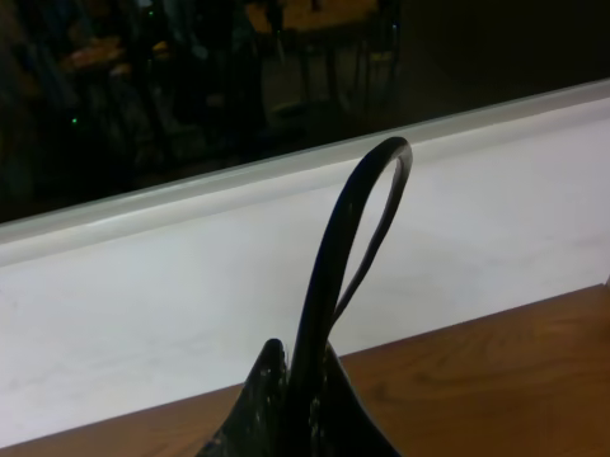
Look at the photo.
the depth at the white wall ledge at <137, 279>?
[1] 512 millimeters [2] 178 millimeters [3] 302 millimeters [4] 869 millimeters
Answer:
1
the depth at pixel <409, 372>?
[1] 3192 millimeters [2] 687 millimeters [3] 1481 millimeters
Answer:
2
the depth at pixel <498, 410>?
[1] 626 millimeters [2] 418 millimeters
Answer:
1
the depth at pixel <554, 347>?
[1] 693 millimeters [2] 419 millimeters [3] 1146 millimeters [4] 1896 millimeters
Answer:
1
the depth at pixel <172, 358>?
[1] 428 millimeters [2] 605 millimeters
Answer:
2
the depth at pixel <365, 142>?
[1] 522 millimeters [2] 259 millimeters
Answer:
1
